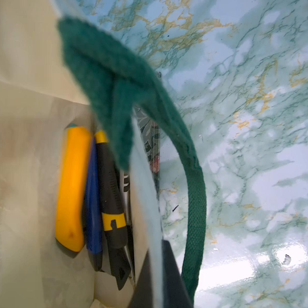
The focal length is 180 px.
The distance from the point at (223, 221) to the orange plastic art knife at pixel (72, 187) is 0.186 m.
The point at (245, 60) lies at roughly 0.215 m from the camera.
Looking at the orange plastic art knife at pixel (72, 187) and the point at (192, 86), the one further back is the point at (192, 86).
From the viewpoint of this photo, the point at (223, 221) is 0.227 m away.
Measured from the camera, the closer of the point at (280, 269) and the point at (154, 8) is the point at (280, 269).
